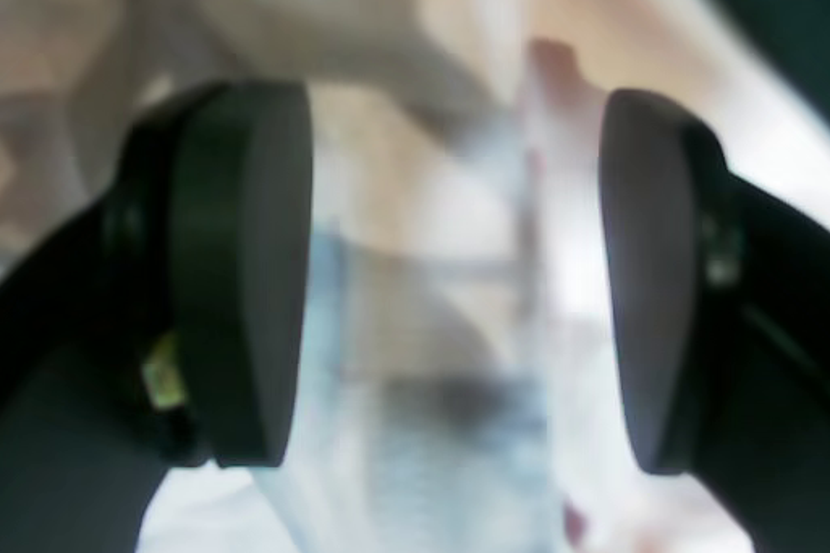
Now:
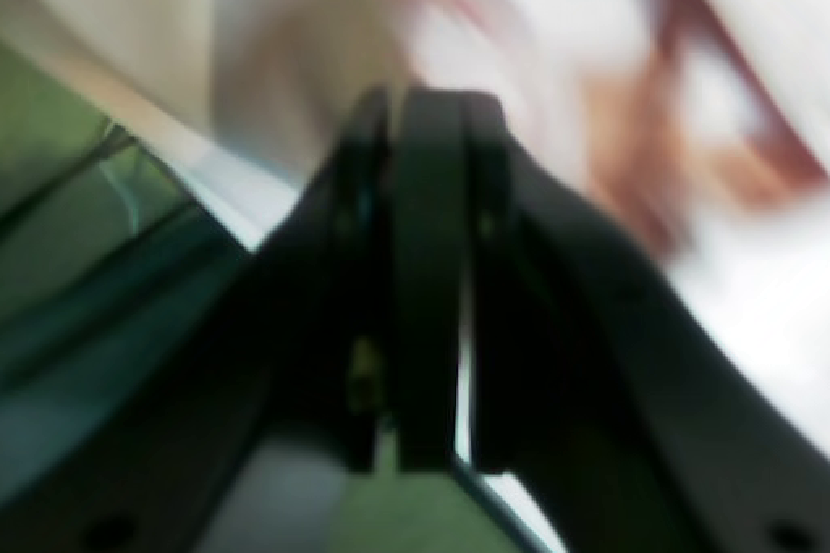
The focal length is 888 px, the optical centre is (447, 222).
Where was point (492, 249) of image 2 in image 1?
on the gripper
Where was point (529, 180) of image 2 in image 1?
on the gripper
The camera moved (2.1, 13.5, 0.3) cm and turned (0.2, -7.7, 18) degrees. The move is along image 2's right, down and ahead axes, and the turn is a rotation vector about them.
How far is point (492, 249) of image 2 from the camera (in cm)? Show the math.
In image 1: it moves with the camera, so can't triangulate
Estimated depth ≈ 9.5 cm
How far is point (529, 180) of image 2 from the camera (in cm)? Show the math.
In image 1: it moves with the camera, so can't triangulate
Estimated depth ≈ 10.1 cm
